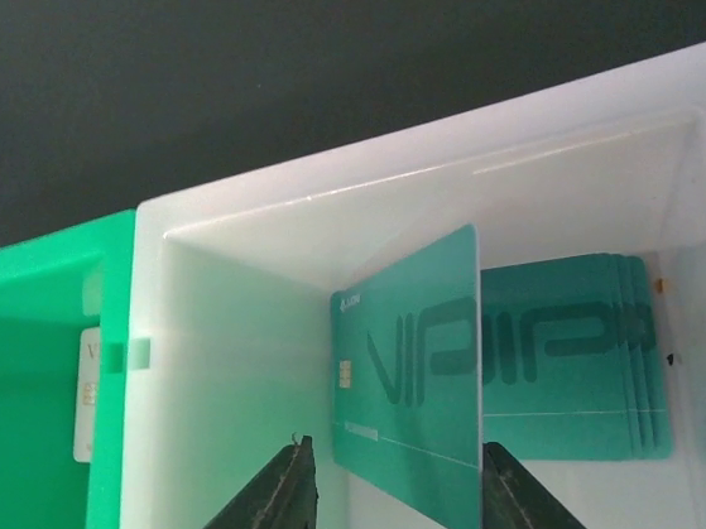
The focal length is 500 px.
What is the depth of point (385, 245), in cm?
12.0
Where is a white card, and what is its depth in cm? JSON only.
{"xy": [89, 340], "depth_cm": 20.6}
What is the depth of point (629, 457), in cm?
12.3
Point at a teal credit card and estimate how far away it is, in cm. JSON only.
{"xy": [406, 340], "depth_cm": 11.6}
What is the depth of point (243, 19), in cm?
22.6
